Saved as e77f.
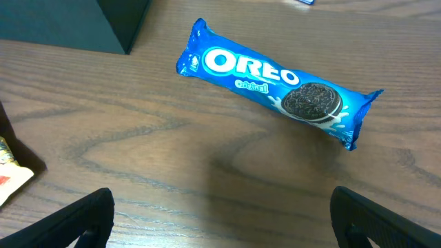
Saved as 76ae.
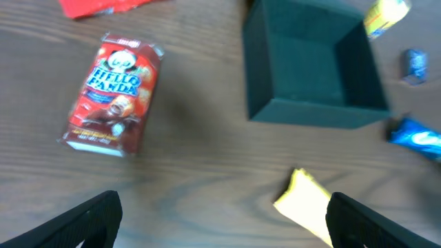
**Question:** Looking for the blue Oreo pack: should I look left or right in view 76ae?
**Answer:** Right.

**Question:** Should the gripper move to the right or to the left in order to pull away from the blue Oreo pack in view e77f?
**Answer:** Left.

